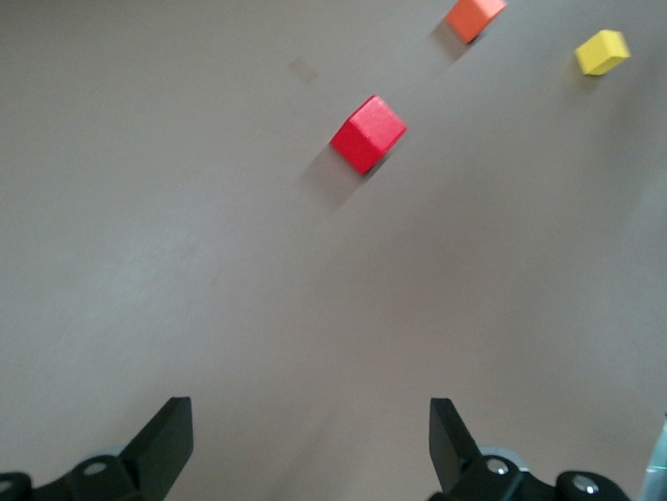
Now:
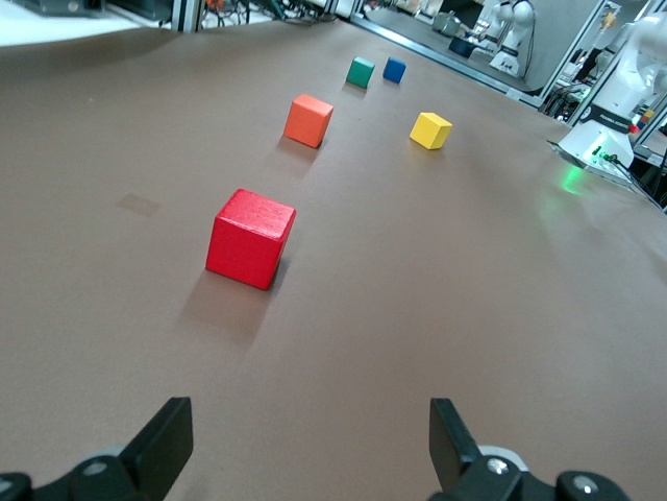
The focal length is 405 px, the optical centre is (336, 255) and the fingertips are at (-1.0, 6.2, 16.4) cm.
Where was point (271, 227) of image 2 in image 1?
[382, 138]
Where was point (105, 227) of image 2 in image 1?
[276, 85]
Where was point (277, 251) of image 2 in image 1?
[379, 157]
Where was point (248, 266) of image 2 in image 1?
[356, 156]
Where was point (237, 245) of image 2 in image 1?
[355, 141]
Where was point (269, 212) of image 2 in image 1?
[385, 124]
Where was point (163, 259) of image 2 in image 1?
[304, 126]
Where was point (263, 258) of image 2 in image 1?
[368, 157]
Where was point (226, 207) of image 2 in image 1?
[359, 109]
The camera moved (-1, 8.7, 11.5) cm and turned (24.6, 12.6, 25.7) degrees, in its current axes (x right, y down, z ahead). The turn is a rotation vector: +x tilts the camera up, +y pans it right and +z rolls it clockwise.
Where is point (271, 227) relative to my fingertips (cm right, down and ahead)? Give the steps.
Same point in image 1: (382, 138)
Lens distortion: small
Corrected for the turn = (382, 138) rotated by (-24.6, -12.6, -25.7) degrees = (279, 322)
Parallax in y = 322 − 227 = 95 px
Pixels from centre = 322 − 255 = 67 px
Depth = (focal length × move down − pixels from centre × move ahead) / parallax = (405 × 8.7 − 67 × 11.5) / 95 = (3523.5 − 770.5) / 95 = 2753 / 95 = 29.0 cm
Right of the camera = (x − centre x) × depth / focal length = (271 − 336) × 29.0 / 405 = -4.7 cm
Down from the camera = (y − centre y) × depth / focal length = (227 − 255) × 29.0 / 405 = -2.0 cm
From the fingertips = (right, down, depth) − fingertips = (-4.7, -2.0, 29.0) − (-1.0, 6.2, 16.4) = (-3.7, -8.2, 12.6) cm
Between the fingers? no
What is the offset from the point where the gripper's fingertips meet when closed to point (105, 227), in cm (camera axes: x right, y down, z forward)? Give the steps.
Same point in image 1: (276, 85)
Lens distortion: small
Corrected for the turn = (276, 85) rotated by (-24.6, -12.6, -25.7) degrees = (158, 320)
Parallax in y = 320 − 227 = 93 px
Pixels from centre = 320 − 255 = 65 px
Depth = (focal length × move down − pixels from centre × move ahead) / parallax = (405 × 8.7 − 65 × 11.5) / 93 = (3523.5 − 747.5) / 93 = 2776 / 93 = 29.8 cm
Right of the camera ≈ -17.2 cm
Down from the camera ≈ -2.1 cm
From the fingertips = (right, down, depth) − fingertips = (-17.2, -2.1, 29.8) − (-1.0, 6.2, 16.4) = (-16.2, -8.3, 13.4) cm
Between the fingers? no
